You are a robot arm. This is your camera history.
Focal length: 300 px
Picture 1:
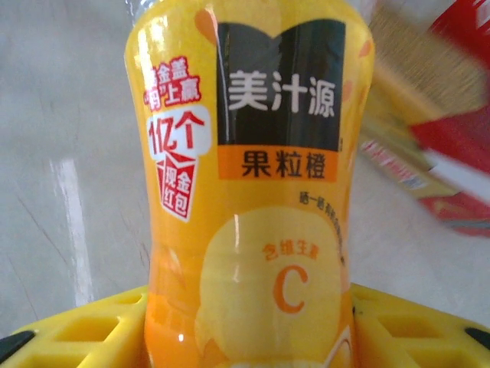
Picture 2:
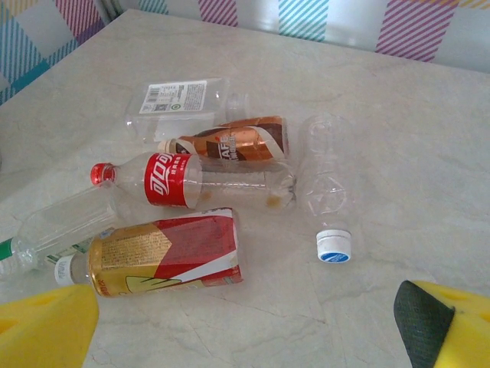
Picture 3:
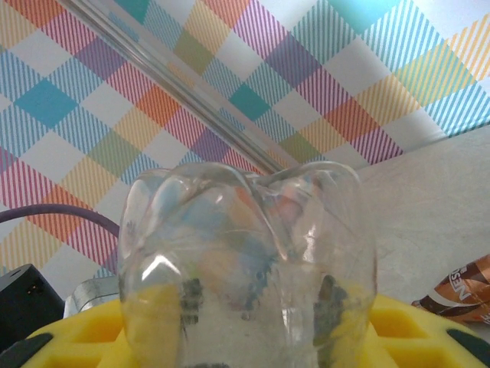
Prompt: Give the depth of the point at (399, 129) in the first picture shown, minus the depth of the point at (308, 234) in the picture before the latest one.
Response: -0.179 m

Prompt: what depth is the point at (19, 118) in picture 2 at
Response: 0.505 m

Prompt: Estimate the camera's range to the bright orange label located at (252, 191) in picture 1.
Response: 0.055 m

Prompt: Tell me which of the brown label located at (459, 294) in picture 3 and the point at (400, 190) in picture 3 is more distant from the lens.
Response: The point at (400, 190) in picture 3

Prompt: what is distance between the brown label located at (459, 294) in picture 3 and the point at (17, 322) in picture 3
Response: 0.382 m

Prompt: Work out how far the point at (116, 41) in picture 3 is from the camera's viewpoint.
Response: 0.754 m

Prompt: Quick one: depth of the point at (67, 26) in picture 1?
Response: 0.196 m

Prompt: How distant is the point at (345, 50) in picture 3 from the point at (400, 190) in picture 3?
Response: 0.274 m

